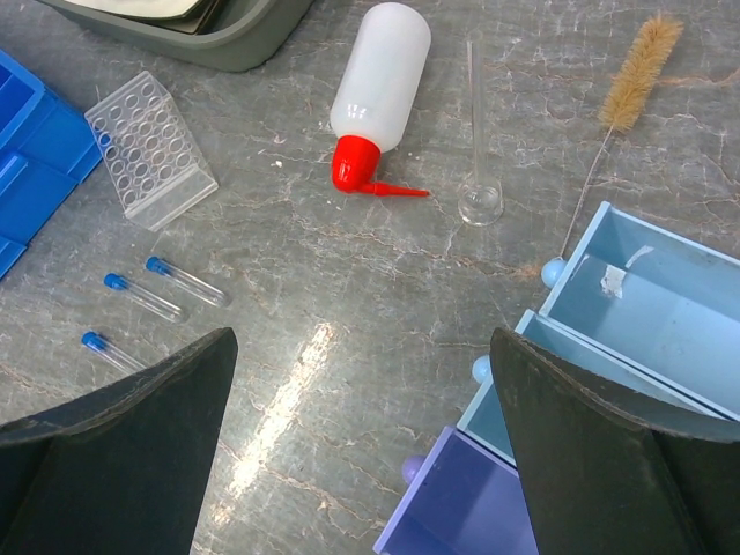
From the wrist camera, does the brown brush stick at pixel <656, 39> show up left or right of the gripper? right
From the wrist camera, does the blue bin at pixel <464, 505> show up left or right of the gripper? right
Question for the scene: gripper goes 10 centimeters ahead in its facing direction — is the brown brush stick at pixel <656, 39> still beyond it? yes
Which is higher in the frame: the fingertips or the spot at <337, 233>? the spot at <337, 233>
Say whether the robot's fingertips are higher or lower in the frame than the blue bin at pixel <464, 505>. higher
